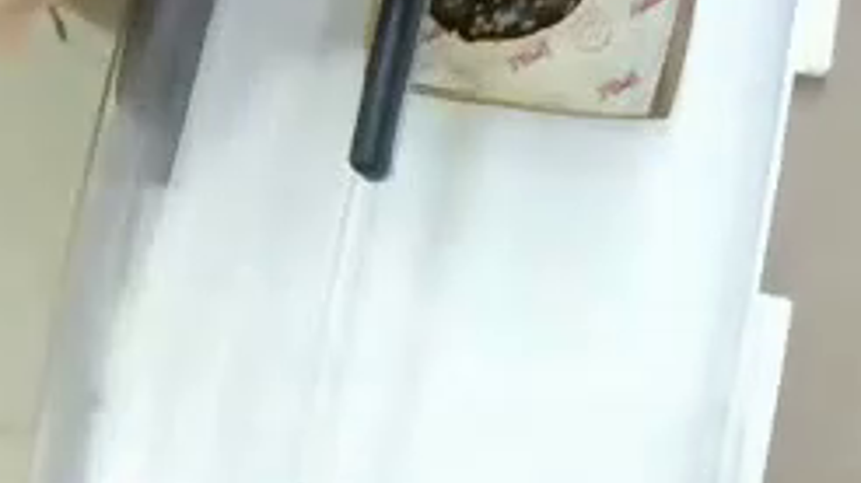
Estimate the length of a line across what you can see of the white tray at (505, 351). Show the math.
Actual size ≈ 29.7 cm
Edge pixels: (118, 108), (768, 209)
Size in the image = √((768 − 118)² + (209 − 108)²) = 658 px
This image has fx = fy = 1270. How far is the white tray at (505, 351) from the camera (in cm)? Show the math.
Depth = focal length × actual size ÷ size in the image = 1270 × 29.7 ÷ 658 = 57.3 cm
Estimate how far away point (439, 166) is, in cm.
57.8
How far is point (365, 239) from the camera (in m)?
0.573
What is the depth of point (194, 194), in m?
0.588
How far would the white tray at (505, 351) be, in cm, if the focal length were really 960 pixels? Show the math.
Depth = focal length × actual size ÷ size in the image = 960 × 29.7 ÷ 658 = 43.3 cm
